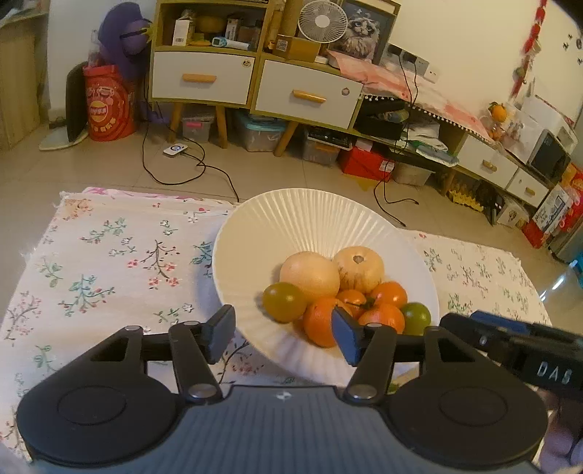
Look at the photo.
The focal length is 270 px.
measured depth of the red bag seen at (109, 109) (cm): 82.4
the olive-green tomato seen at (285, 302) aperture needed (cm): 3.2
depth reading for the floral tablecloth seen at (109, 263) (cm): 21.3
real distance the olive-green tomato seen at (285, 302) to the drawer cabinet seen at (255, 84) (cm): 86.9
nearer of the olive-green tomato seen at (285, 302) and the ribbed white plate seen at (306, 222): olive-green tomato
